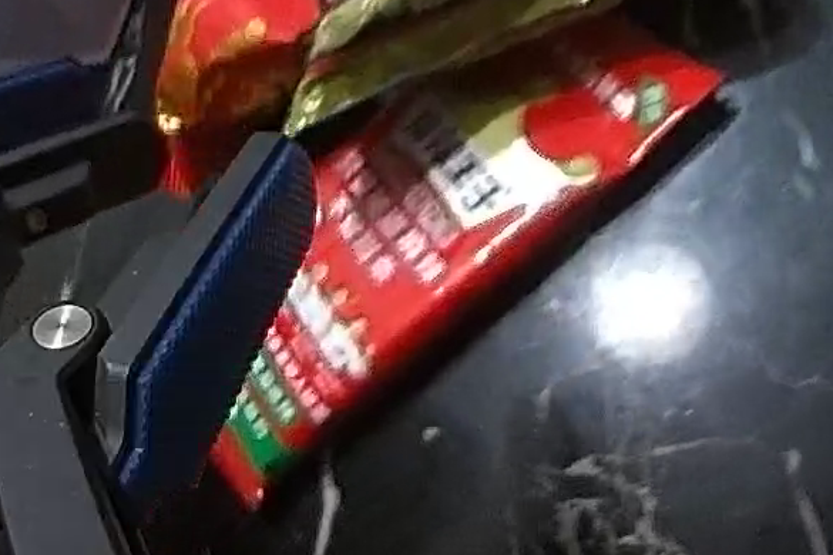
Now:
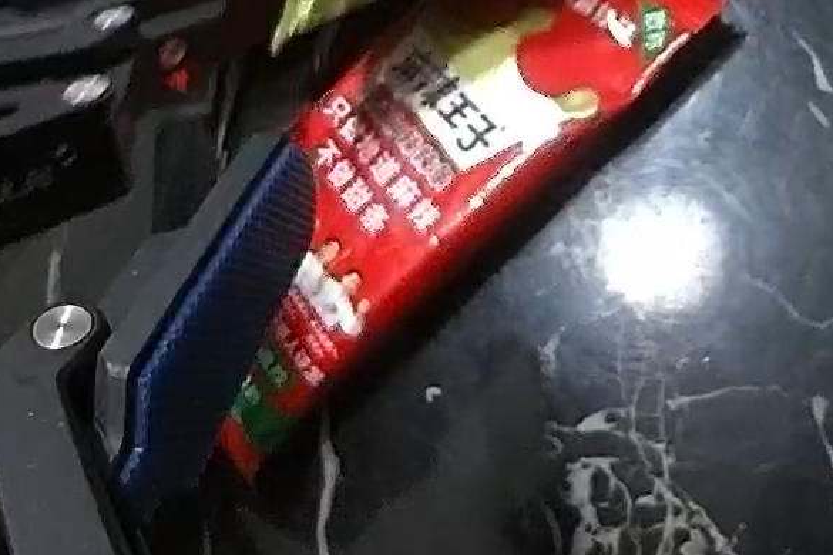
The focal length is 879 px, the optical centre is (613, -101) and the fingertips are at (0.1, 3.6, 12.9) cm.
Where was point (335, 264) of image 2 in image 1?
[344, 309]
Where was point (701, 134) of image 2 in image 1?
[693, 201]
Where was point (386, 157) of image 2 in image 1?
[395, 211]
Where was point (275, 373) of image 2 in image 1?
[282, 409]
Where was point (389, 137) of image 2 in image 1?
[398, 192]
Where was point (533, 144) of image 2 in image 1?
[534, 206]
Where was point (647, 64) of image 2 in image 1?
[644, 136]
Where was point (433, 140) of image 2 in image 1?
[440, 197]
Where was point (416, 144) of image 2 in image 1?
[424, 200]
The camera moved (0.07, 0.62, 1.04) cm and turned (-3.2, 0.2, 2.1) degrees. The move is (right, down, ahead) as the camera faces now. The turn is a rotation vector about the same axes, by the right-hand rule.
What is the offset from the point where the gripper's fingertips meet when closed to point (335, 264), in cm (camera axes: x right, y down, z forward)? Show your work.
Same point in image 1: (344, 309)
Lens distortion: too large to triangulate
Depth by eye ≈ 14.8 cm
Right of the camera ≈ -5.2 cm
Down from the camera ≈ 6.8 cm
Offset = (right, down, depth) − fingertips = (-5.2, 6.8, 14.8) − (0.1, 3.6, 12.9) = (-5.3, 3.2, 1.9) cm
If I closed now, would that point be between the fingertips? no
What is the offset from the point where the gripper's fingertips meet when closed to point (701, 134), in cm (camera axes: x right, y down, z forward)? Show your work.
Same point in image 1: (693, 201)
Lens distortion: too large to triangulate
Depth by eye ≈ 15.8 cm
Right of the camera ≈ 1.6 cm
Down from the camera ≈ 4.4 cm
Offset = (right, down, depth) − fingertips = (1.6, 4.4, 15.8) − (0.1, 3.6, 12.9) = (1.5, 0.8, 2.9) cm
If I closed now, would that point be between the fingertips? no
